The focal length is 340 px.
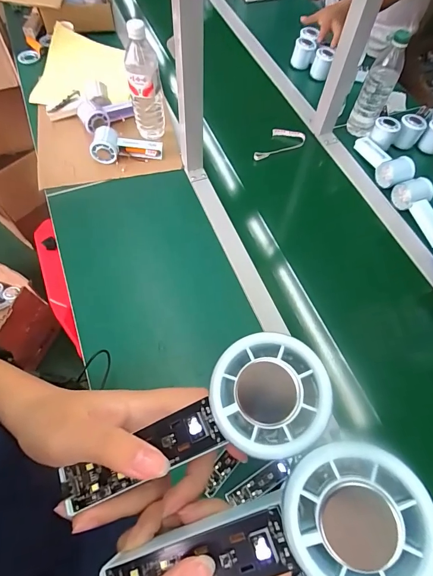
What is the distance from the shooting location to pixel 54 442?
175mm

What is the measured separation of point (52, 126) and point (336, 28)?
79.2 centimetres

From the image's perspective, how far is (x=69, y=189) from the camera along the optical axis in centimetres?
72.4

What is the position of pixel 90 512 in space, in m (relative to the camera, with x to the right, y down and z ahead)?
(-0.067, 0.120, 0.182)

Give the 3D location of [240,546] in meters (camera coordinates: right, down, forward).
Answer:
(0.011, 0.117, 0.155)

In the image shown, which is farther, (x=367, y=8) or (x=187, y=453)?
(x=367, y=8)

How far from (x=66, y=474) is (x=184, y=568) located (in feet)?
0.27

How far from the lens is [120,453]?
0.17m

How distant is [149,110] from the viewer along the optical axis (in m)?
0.74

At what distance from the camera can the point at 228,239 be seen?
0.73m

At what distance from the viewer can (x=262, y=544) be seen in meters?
0.15

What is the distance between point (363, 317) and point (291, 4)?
1074mm

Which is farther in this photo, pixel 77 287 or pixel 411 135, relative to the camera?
pixel 411 135

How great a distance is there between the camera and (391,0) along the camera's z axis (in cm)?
107.5

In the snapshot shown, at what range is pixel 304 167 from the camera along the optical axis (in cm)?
88.5

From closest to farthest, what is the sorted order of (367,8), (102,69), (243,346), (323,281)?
(243,346) < (367,8) < (102,69) < (323,281)

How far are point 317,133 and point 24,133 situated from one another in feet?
2.92

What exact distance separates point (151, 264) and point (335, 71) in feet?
1.97

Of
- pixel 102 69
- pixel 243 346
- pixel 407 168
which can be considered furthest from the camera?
pixel 102 69

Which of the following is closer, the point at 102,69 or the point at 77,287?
the point at 77,287

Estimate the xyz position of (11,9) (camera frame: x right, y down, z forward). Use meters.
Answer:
(-0.611, -0.828, 1.016)

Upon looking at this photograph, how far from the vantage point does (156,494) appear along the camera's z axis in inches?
7.84

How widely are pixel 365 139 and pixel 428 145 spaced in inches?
6.23
